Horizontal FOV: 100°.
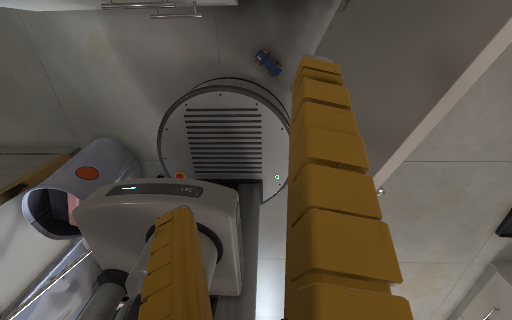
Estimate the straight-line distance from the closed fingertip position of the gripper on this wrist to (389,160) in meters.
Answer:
0.191

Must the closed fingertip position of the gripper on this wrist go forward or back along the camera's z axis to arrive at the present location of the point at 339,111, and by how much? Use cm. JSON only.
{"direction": "back", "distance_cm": 7.1}

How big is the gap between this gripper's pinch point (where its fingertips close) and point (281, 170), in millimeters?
756

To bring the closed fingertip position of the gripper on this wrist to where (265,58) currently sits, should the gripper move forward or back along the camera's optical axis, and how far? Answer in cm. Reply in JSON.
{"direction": "forward", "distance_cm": 73.0}

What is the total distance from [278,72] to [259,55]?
103 millimetres

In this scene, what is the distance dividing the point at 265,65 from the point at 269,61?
22 millimetres

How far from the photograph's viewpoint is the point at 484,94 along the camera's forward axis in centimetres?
94.6

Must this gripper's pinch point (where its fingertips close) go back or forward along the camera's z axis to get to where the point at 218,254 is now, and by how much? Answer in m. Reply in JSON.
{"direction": "forward", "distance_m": 0.292}

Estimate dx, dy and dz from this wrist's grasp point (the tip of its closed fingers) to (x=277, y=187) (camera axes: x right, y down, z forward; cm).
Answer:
(8.0, 10.0, 79.2)

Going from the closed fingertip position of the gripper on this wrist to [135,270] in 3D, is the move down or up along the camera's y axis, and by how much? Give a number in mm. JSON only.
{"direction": "down", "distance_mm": 148}

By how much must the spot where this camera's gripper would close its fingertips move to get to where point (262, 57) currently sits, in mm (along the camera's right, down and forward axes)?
(14, -437, 741)

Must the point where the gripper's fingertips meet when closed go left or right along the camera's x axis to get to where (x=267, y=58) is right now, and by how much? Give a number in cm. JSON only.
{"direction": "right", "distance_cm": 3.3}

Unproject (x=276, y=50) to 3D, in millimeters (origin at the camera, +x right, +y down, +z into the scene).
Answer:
(85, -456, 898)

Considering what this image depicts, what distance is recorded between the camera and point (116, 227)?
0.409 m

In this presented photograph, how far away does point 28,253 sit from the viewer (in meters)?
0.919

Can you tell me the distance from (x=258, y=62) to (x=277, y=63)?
79 millimetres

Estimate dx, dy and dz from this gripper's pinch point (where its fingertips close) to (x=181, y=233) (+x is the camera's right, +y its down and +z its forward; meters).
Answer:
(-0.054, 0.022, -0.019)

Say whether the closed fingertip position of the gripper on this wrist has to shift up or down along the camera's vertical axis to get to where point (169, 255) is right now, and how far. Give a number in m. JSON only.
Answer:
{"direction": "down", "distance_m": 0.028}

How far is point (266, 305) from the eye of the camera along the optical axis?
6.010 feet

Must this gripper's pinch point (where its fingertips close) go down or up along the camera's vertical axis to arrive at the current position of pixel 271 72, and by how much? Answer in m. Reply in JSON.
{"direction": "up", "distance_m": 0.377}
